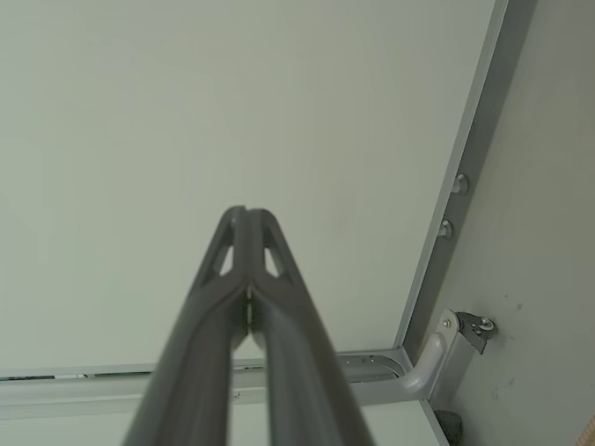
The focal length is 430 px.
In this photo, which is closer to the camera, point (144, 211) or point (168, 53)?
point (168, 53)

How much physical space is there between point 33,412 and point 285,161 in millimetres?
623

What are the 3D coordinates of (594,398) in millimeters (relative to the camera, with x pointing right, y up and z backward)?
(372, -221, -611)

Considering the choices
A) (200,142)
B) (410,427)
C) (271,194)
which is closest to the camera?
(200,142)

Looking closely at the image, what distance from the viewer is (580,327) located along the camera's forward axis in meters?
0.626

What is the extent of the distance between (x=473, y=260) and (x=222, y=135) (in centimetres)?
51.1

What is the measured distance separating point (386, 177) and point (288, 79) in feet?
0.799

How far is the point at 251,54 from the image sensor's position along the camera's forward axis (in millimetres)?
586

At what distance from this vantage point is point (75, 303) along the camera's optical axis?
75.4 centimetres

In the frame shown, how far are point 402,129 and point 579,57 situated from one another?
239mm

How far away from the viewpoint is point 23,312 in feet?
2.437

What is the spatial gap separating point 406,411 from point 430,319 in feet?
0.708

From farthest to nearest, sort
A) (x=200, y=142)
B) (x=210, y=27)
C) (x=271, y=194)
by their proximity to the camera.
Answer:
(x=271, y=194) > (x=200, y=142) > (x=210, y=27)

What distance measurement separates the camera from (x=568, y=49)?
60.6 cm

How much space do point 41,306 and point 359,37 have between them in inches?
27.68

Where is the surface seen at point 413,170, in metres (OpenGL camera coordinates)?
(0.191, 0.089, -0.750)

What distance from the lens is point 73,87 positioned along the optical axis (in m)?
0.551

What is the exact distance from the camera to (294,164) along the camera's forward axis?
2.294 ft

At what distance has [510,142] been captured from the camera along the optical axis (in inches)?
28.62

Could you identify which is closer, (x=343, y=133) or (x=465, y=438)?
(x=343, y=133)

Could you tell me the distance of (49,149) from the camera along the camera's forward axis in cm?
58.9

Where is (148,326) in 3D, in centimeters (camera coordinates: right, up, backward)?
(-28.6, -20.1, -82.0)
